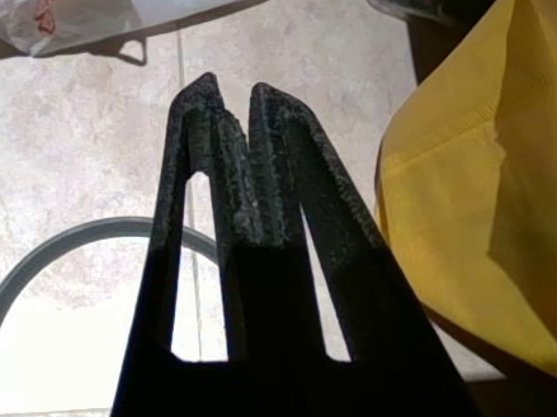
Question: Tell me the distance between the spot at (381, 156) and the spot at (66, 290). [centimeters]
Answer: I'd say 29.6 centimeters.

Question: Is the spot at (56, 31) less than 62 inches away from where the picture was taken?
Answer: yes

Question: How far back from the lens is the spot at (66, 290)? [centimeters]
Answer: That's 67.5 centimeters.

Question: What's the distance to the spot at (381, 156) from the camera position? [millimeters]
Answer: That's 730 millimeters.

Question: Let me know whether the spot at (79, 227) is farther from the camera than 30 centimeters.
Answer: yes

